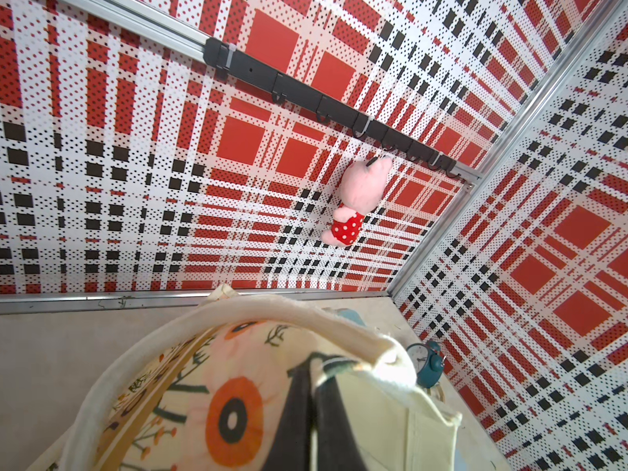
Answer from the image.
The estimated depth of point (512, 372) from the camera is 70 cm.
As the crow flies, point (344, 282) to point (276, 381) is 78 cm.
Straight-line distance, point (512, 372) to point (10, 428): 97 cm.
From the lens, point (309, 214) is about 64 cm away.
